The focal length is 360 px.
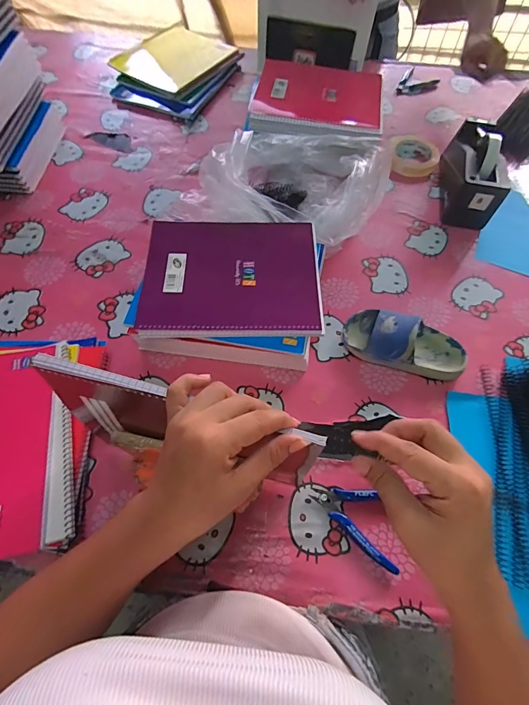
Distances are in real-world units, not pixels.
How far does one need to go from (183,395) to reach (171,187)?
580 mm

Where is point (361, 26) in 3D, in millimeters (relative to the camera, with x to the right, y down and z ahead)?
(210, -706, 781)

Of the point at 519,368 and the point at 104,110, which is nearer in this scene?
the point at 519,368

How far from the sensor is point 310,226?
0.569 metres

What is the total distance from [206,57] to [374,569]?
3.956 ft

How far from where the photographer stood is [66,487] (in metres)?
0.413

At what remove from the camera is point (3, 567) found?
0.402 metres

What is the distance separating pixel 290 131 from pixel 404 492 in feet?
2.174

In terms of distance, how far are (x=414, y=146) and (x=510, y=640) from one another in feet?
2.788

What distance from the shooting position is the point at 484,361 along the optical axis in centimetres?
54.1

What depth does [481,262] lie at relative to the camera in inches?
25.24

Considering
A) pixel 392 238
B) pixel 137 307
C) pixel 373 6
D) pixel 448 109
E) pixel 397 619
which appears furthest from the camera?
pixel 448 109

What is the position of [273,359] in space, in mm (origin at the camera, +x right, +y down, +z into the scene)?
(13, 11, 529)

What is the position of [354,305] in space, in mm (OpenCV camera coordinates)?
(148, -78, 596)

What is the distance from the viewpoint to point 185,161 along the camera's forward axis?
0.762 meters

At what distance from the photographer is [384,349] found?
51.5 cm

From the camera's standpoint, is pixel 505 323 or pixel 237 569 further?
pixel 505 323

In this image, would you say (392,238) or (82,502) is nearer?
(82,502)

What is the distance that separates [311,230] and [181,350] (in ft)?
0.901

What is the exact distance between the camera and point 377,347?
1.698ft

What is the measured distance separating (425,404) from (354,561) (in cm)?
22.7

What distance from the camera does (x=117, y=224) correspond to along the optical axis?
25.84 inches

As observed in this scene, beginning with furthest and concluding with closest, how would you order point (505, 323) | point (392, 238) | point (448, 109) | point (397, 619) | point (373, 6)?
point (448, 109) → point (373, 6) → point (392, 238) → point (505, 323) → point (397, 619)
